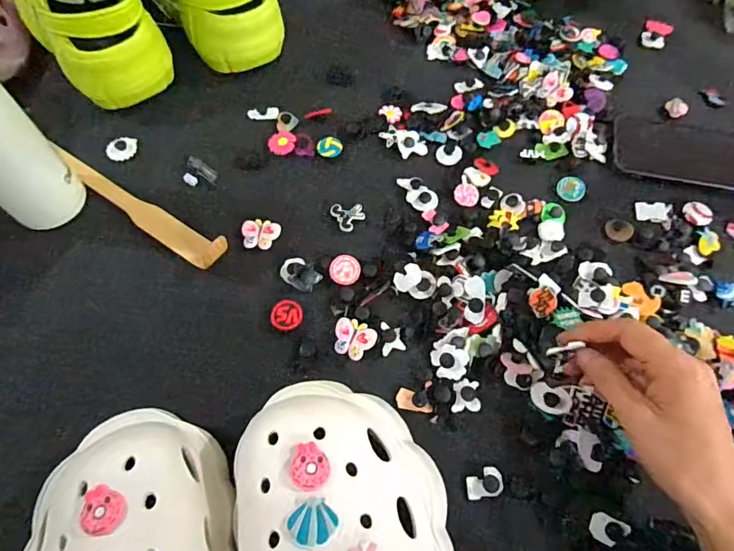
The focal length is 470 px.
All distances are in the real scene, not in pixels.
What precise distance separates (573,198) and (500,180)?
0.07 meters

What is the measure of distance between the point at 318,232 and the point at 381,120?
153 millimetres

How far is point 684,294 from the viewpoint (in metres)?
0.39

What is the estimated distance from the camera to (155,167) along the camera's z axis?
45.8 cm

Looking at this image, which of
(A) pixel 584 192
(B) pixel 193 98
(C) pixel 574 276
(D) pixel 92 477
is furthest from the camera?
(B) pixel 193 98

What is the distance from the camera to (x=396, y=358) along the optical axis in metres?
0.37

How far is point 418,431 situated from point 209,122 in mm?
370

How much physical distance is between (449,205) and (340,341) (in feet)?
0.56

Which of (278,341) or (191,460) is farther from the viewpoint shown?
(278,341)

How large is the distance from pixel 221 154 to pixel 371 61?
0.20 meters

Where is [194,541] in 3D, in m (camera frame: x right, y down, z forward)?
(-0.094, 0.144, 0.254)

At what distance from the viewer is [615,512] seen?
321mm

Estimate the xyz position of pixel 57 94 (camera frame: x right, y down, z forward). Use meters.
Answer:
(-0.343, -0.201, 0.518)

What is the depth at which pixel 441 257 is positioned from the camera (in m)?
0.41

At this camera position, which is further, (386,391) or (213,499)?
(386,391)

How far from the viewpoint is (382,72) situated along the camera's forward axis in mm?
529

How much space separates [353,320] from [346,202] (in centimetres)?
12.5

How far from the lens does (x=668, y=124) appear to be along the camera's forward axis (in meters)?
0.49

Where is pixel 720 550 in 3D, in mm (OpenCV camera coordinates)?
(194, 151, 256)

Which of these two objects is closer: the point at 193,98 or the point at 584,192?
the point at 584,192

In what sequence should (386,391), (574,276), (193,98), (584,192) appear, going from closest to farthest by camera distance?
(386,391) → (574,276) → (584,192) → (193,98)

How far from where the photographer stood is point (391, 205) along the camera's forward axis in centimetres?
44.1

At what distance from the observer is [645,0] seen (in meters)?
0.59
